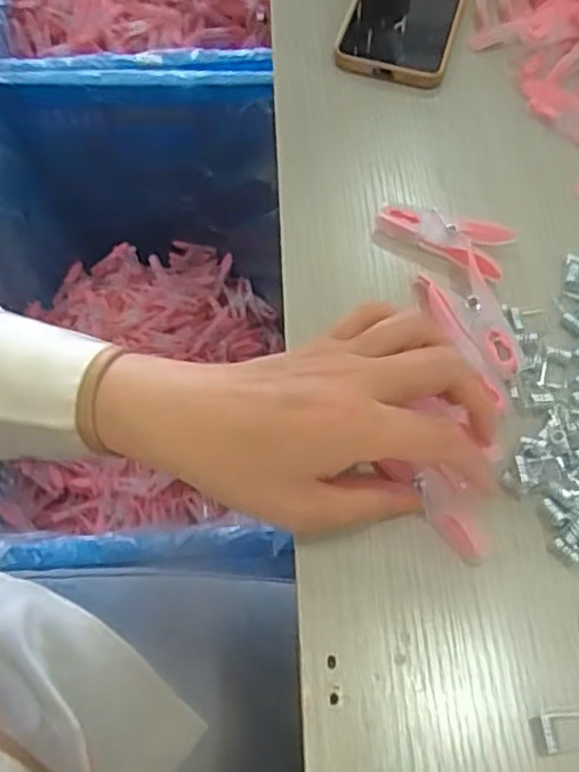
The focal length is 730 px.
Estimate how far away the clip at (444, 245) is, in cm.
41.7
